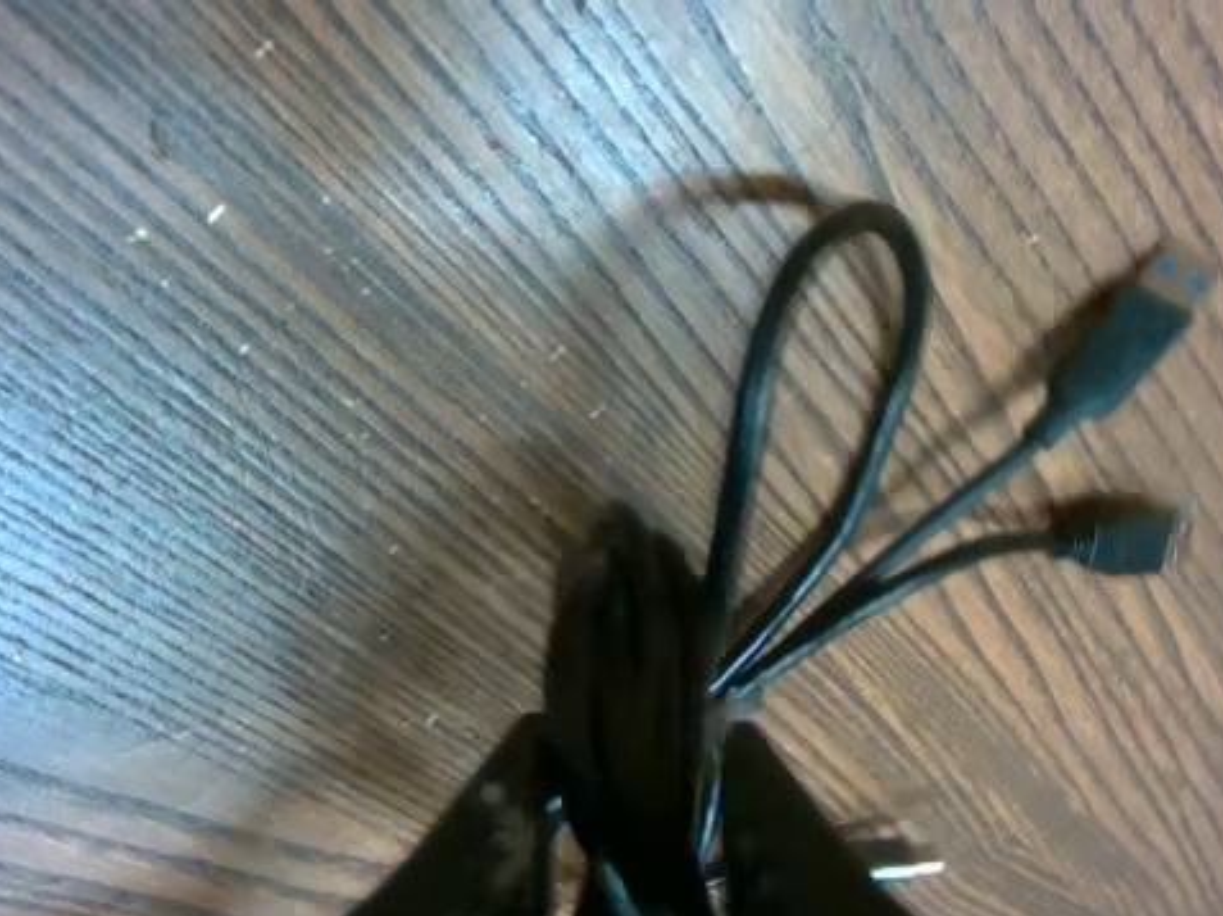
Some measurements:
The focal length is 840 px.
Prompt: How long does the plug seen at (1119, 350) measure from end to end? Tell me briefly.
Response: About 49 millimetres, I think.

